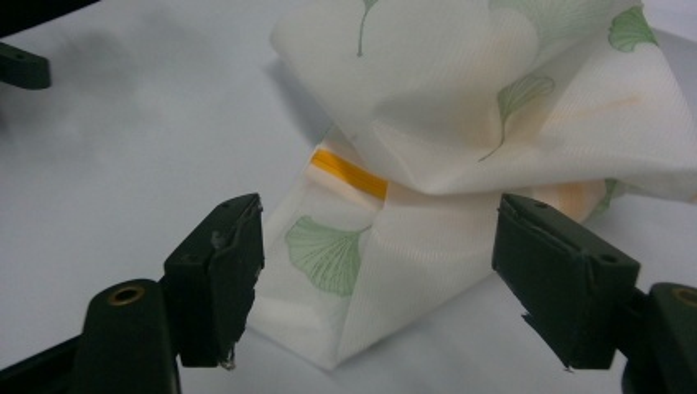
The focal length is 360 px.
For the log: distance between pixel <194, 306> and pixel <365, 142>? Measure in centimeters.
About 12.0 centimeters

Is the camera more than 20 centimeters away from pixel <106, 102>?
Yep

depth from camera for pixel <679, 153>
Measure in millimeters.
About 126 millimeters

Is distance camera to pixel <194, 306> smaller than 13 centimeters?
Yep

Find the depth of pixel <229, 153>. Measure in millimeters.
About 225 millimeters

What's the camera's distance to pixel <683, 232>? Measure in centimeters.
About 17.0 centimeters

